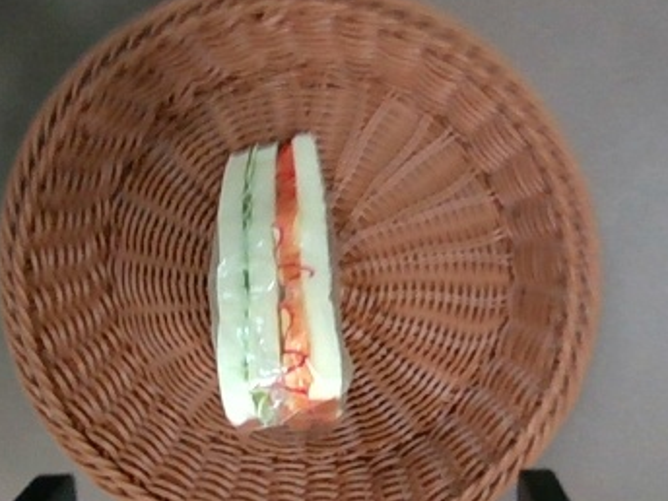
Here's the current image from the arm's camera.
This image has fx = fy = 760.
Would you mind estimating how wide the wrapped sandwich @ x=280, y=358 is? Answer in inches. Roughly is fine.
~2 in
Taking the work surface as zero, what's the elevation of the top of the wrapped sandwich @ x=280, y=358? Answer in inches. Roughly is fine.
~5 in
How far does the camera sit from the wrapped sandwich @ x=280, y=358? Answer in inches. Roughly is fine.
~12 in
